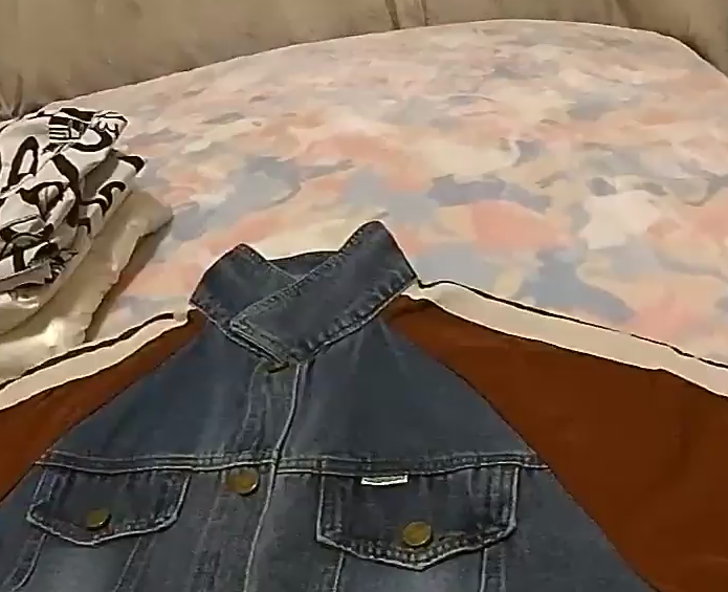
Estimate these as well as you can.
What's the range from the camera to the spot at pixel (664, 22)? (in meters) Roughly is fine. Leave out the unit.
1.35
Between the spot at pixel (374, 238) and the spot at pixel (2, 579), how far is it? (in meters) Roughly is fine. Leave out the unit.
0.41
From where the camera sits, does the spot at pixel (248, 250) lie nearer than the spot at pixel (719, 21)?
Yep
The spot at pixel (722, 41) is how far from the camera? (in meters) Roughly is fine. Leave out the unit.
1.27
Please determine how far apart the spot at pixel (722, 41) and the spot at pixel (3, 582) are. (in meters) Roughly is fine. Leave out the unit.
1.63
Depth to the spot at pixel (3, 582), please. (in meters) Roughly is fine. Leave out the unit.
0.35
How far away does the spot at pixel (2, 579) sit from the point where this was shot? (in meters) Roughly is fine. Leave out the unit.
0.35
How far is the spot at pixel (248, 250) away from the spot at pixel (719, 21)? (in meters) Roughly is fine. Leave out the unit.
1.29
